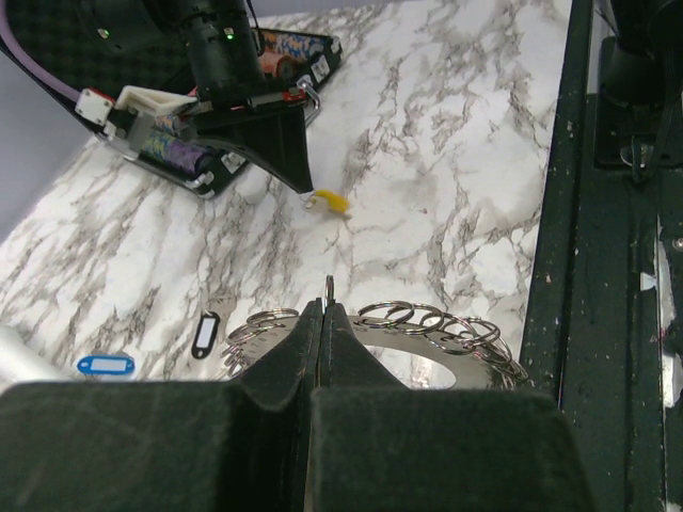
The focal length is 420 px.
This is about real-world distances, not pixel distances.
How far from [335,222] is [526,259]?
0.631 feet

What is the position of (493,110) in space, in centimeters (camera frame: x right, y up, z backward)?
(17.0, 17.1, -47.2)

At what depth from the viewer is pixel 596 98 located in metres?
0.442

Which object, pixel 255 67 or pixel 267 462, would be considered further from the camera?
pixel 255 67

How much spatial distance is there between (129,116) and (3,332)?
311 mm

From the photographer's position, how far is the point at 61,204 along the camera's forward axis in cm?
61.7

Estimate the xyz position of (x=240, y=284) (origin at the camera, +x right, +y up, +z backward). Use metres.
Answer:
(-0.108, -0.024, -0.437)

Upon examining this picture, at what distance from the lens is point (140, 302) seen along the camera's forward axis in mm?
463

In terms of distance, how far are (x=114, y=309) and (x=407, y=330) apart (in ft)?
1.374

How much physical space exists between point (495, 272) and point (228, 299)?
0.857 ft

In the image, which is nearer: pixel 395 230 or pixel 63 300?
pixel 395 230

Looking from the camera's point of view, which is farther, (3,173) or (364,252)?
(3,173)

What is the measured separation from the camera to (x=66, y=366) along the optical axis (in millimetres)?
442

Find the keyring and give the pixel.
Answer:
(427,320)

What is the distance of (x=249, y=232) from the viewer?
0.475m

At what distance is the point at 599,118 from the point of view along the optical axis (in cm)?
41.7

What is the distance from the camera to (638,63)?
0.371m

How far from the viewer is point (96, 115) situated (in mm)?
299
